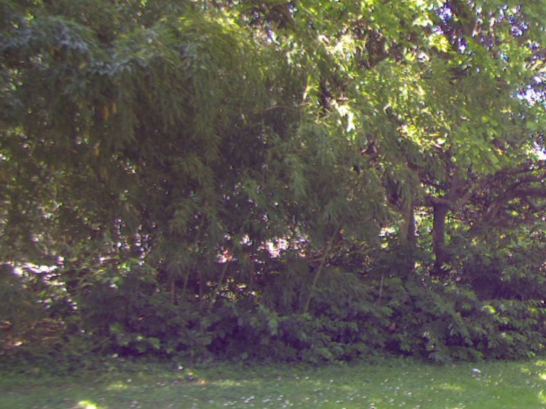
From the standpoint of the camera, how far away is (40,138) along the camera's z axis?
8.36 metres

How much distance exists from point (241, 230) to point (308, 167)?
4.10ft

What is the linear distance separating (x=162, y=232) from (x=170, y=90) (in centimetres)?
186

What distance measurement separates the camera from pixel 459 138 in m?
8.27

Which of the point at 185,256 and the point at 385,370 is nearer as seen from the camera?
the point at 385,370

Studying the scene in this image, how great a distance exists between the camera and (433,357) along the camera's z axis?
9.31 meters

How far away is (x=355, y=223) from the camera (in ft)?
31.2

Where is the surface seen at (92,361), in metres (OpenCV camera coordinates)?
(-1.89, 1.62, 7.74)

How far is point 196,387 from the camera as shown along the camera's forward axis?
689 centimetres

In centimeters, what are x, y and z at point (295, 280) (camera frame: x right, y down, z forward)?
(31, 98, 949)

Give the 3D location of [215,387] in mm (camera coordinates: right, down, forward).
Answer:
(-553, 1721, 6891)

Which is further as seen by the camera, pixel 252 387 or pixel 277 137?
pixel 277 137

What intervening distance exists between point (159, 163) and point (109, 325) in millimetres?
3018

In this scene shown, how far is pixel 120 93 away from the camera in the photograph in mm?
8024

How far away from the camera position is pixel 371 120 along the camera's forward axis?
27.5ft

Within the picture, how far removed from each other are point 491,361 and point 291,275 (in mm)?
2906

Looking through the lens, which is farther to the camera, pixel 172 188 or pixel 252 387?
pixel 172 188

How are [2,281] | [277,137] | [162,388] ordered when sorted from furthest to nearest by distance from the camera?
[277,137] > [2,281] > [162,388]

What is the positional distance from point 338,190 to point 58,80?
3417mm

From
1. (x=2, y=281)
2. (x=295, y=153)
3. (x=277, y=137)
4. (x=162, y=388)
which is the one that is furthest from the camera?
(x=277, y=137)

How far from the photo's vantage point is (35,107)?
26.8 ft

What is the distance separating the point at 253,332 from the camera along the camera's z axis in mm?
8868

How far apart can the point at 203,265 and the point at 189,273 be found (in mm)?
722
